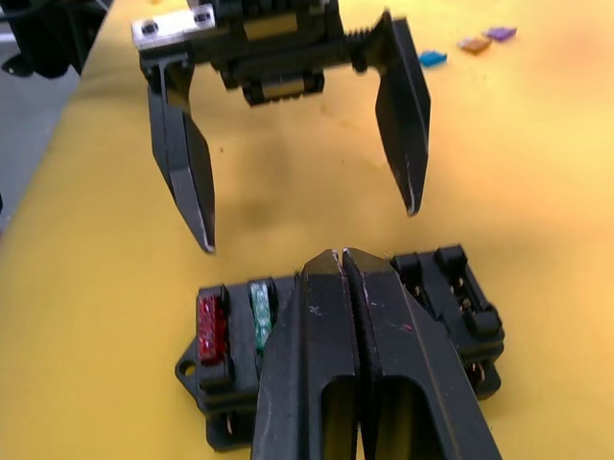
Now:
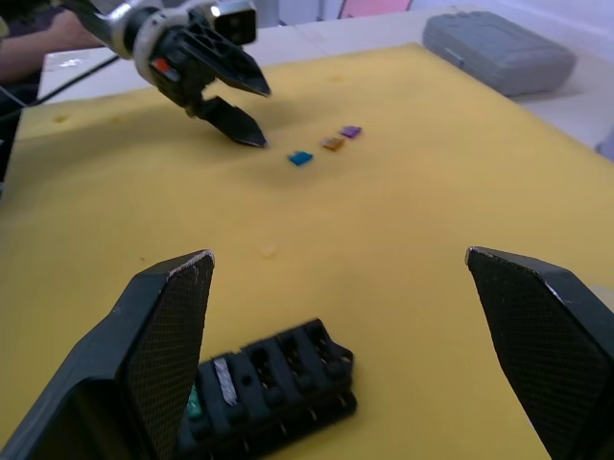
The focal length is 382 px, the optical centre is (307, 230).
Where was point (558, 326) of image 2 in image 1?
on the gripper
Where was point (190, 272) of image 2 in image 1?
on the gripper
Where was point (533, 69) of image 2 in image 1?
out of view
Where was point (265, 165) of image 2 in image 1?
hidden
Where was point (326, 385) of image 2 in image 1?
[467, 344]
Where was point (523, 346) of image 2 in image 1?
on the gripper
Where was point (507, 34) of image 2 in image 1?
out of view
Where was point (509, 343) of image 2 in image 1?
on the gripper
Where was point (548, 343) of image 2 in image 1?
on the gripper
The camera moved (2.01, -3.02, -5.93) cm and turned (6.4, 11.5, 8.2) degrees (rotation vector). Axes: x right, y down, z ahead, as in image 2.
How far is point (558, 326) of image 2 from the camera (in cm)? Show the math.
Match in image 1: it moves with the camera, so can't triangulate
Depth by eye ≈ 6.7 cm
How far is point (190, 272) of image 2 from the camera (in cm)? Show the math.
Match in image 1: it moves with the camera, so can't triangulate
Depth by eye ≈ 8.4 cm
